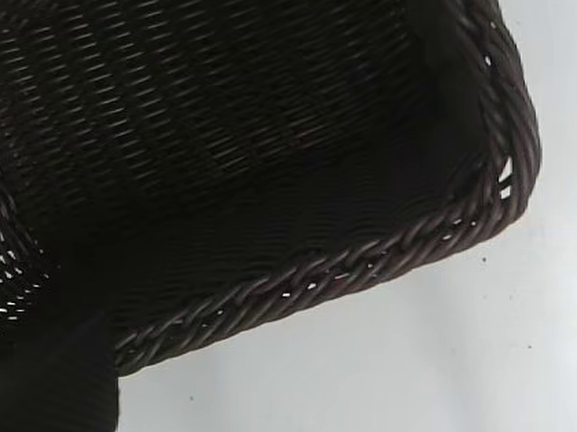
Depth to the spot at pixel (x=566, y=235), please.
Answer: roughly 294 mm
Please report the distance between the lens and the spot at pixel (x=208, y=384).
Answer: roughly 339 mm
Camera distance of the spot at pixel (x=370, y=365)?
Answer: roughly 319 mm
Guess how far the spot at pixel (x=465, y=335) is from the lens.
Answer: roughly 308 mm
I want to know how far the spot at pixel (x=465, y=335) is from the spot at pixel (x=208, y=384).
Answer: roughly 121 mm
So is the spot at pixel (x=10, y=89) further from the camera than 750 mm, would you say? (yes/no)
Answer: no
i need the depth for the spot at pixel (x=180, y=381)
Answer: roughly 342 mm
